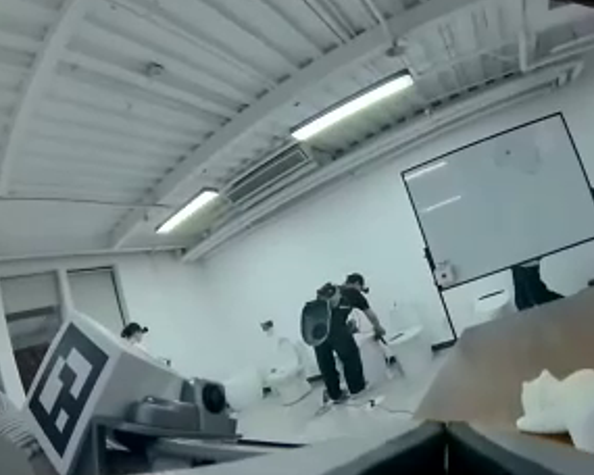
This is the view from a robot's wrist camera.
(1) Is it the case that the soap at <582, 405> lies farther from the camera than the spot at <349, 396>? Return a boolean.
Solution: false
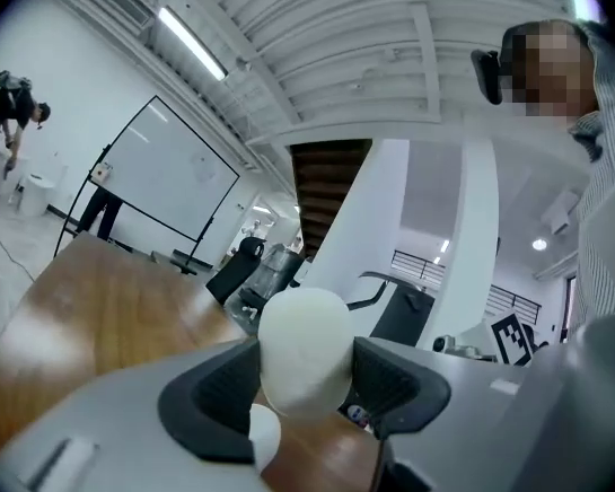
(2) Is it the case that the spot at <398, 130> lies farther from the camera than the spot at <342, 170>? Return a boolean.
Solution: false
